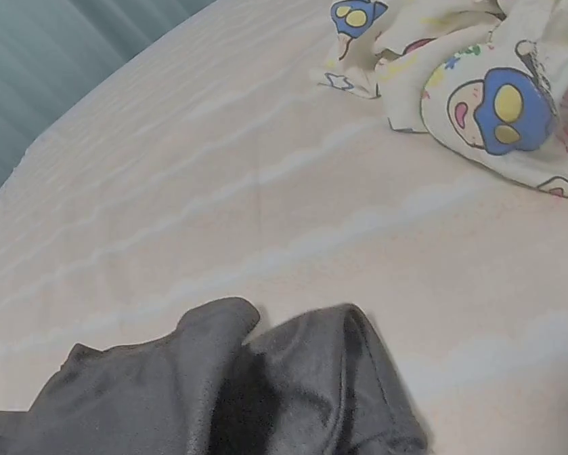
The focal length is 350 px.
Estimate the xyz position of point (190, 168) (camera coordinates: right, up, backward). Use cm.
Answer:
(-7.9, 5.3, -30.2)

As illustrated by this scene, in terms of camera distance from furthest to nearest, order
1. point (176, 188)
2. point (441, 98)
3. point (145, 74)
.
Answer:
point (145, 74), point (176, 188), point (441, 98)

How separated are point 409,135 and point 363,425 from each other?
15.8 cm

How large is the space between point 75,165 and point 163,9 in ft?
3.436

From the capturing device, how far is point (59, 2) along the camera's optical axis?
1.144m

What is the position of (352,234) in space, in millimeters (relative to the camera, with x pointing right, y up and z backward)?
(33, -3, -176)

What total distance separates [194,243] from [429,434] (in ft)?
0.575

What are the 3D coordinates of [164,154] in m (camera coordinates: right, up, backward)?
(-0.117, 0.077, -0.349)

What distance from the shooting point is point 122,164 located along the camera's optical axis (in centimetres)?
39.9

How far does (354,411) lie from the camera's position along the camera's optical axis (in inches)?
4.16

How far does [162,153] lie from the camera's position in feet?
1.157

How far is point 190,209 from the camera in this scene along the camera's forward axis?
25.8 centimetres

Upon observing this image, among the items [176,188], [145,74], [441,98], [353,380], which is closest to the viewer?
[353,380]

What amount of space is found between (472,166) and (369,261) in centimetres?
7.1

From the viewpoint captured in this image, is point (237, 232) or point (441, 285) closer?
point (441, 285)

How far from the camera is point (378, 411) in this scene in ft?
0.341

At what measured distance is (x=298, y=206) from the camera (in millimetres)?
206

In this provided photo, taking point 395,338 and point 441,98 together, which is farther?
point 441,98

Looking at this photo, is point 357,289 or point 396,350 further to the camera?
point 357,289

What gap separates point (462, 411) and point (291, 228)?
4.81 inches

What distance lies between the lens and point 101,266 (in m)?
0.268

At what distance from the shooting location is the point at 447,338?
4.94 inches

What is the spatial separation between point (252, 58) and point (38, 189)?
0.496m
